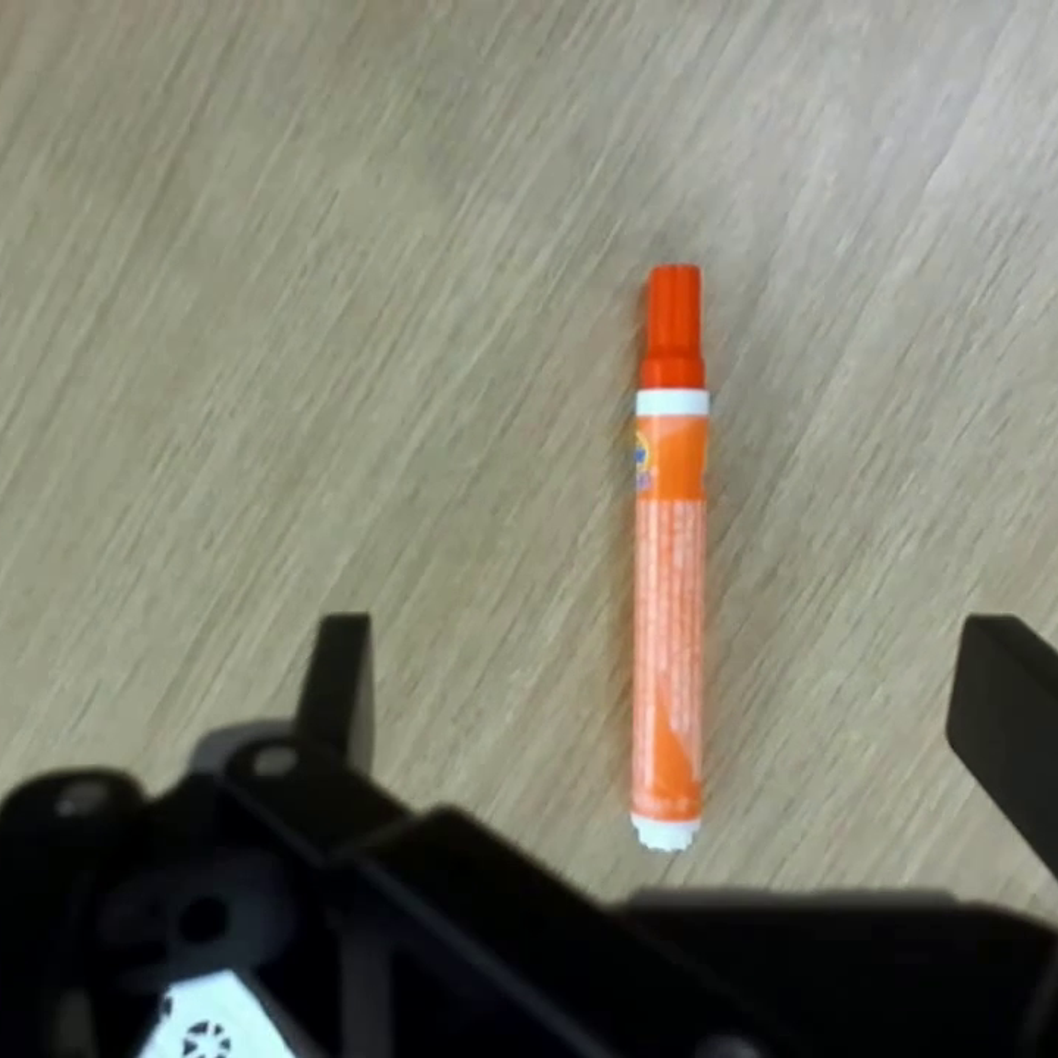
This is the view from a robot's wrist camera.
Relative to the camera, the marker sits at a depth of 0.24 metres.
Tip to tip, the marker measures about 0.13 metres.
